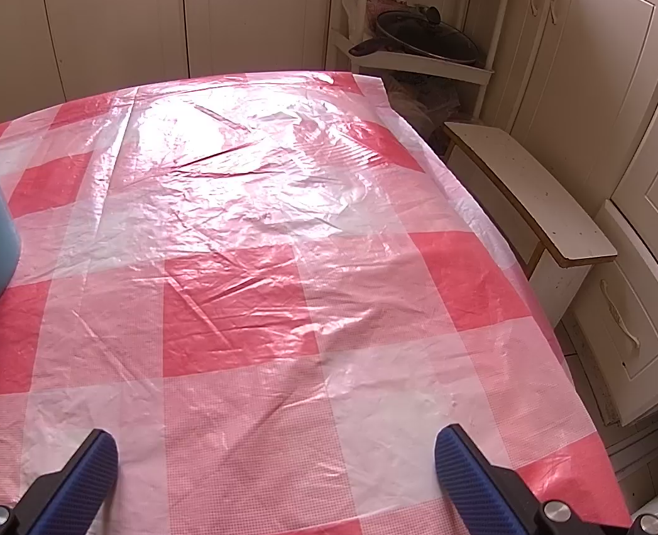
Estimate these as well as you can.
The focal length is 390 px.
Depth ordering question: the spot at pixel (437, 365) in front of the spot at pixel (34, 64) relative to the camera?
yes
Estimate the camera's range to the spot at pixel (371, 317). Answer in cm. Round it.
15
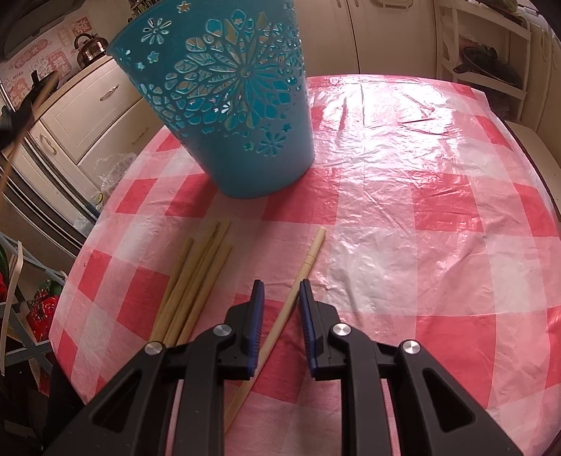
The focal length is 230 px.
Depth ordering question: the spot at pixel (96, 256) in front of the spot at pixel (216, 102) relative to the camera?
no
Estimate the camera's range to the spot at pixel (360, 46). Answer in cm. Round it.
71
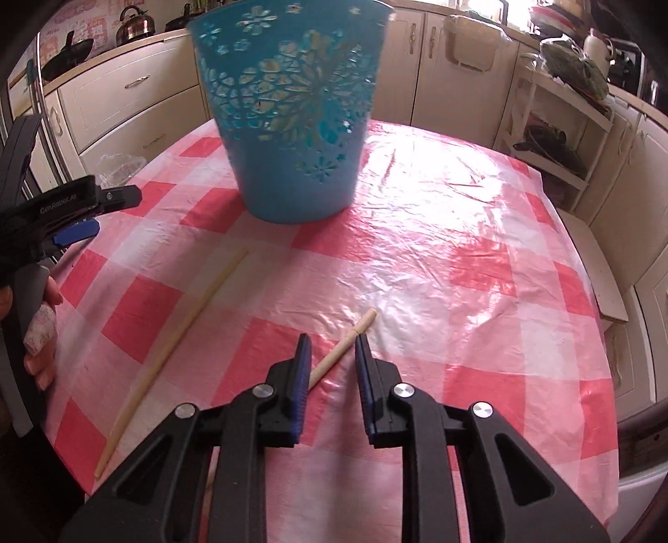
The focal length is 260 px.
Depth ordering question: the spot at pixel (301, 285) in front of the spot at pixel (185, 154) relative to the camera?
yes
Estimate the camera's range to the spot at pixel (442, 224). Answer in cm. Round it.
19
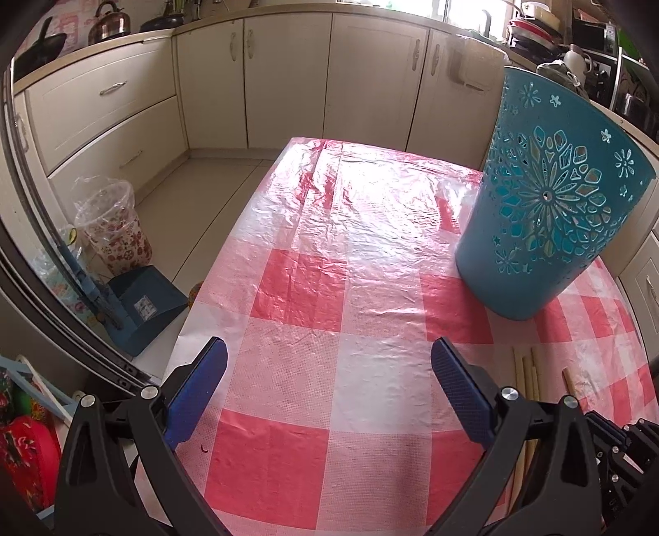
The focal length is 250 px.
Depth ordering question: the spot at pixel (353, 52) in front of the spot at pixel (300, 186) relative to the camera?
no
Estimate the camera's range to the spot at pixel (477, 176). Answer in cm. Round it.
31
